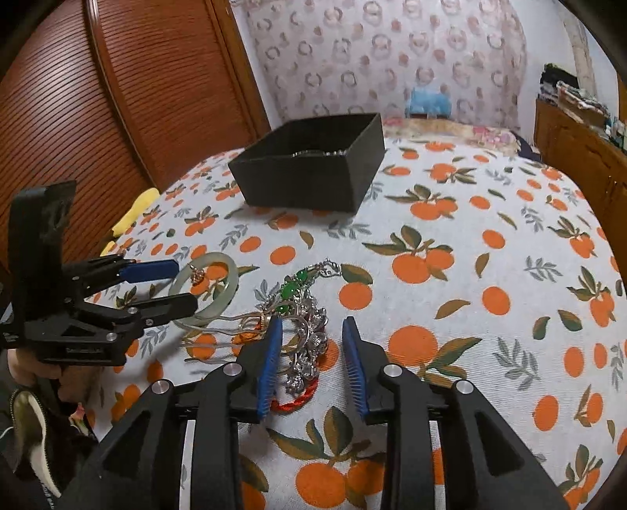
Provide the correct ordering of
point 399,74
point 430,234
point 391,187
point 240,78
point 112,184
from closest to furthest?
point 430,234 → point 391,187 → point 112,184 → point 240,78 → point 399,74

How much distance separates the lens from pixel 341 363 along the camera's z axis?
0.123 m

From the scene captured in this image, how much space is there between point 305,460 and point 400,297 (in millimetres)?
108

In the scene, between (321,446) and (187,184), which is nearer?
(321,446)

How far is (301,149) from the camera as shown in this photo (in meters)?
0.299

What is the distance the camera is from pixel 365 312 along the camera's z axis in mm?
140

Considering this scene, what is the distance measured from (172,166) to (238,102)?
575mm

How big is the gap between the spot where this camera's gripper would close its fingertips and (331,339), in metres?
0.013

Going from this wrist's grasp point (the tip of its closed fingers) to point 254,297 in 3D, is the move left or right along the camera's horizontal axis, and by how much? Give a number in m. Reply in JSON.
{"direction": "left", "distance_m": 0.042}

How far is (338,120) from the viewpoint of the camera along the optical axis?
0.253 m

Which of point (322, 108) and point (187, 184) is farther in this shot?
point (322, 108)

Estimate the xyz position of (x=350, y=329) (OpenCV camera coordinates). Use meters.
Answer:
(0.018, 0.031, 0.111)

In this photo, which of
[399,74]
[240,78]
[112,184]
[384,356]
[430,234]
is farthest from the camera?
[399,74]

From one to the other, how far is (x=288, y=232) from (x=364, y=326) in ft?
0.361

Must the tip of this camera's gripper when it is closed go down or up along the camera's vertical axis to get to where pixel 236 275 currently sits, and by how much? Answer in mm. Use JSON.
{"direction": "up", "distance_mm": 28}

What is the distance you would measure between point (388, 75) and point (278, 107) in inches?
42.67

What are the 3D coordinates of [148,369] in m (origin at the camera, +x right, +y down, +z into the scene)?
(-0.127, 0.081, 0.143)

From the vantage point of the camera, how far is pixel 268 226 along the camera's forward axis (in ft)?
0.731

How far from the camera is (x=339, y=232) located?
0.633ft

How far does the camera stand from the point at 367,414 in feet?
0.210

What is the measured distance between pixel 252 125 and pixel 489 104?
5.885 feet

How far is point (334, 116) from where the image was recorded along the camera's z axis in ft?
0.830

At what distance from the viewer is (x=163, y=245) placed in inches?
10.26

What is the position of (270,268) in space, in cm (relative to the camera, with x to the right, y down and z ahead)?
(-3.2, 0.3, 18.5)

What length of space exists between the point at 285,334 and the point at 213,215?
7.52 inches

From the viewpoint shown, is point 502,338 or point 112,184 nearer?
point 502,338

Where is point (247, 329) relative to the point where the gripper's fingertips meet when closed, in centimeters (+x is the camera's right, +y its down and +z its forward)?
(-4.4, 0.6, 2.3)
